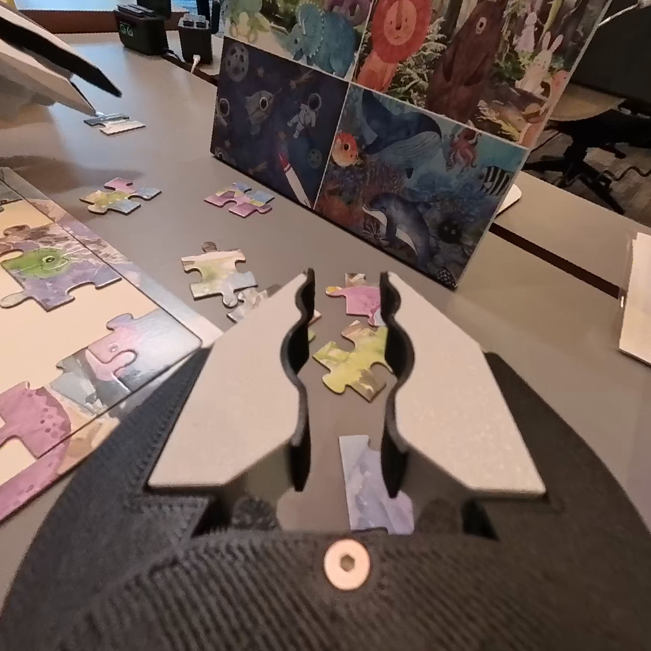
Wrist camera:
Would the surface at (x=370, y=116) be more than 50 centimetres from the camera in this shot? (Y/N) N
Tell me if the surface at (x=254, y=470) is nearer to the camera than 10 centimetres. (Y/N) Y
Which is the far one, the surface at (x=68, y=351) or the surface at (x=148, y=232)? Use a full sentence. Between the surface at (x=68, y=351) and the surface at (x=148, y=232), the greater distance from the camera belongs to the surface at (x=148, y=232).
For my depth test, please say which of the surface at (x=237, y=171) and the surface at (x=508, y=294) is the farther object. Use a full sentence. Between the surface at (x=237, y=171) and the surface at (x=508, y=294), the more distant from the lens is the surface at (x=237, y=171).
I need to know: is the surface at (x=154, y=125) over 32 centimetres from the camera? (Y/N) Y
